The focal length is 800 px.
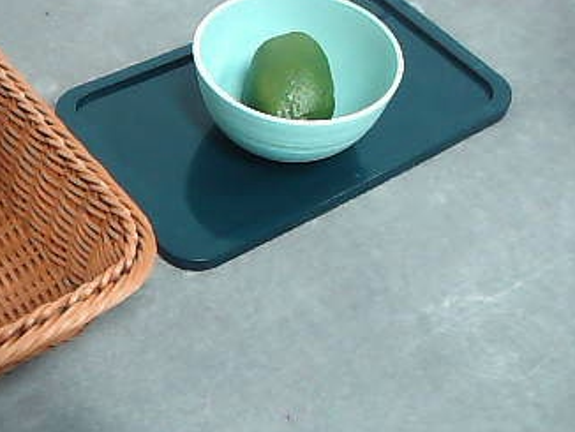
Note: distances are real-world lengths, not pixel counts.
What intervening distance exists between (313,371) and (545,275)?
14.9cm

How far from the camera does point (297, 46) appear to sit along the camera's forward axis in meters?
0.489

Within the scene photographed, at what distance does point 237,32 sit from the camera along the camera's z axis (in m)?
0.500

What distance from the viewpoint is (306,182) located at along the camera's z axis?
1.584 ft

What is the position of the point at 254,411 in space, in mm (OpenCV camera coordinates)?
(-15, 95, 383)

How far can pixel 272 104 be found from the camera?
46.9 centimetres

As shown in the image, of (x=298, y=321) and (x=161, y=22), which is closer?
(x=298, y=321)

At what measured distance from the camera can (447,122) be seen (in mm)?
531

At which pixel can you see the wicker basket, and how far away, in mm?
(2, 249), 416 mm

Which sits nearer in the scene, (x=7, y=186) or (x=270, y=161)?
(x=7, y=186)

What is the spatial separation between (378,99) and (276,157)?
6.7cm

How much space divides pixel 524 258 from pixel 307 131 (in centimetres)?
14.2

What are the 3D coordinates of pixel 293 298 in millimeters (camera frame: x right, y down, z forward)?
(3, 45, 431)

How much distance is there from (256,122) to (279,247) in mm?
71

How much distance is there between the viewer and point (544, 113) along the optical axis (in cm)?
55.4

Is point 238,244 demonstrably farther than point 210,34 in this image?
No

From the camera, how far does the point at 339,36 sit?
0.511 meters

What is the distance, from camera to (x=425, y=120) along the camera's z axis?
53.1 centimetres
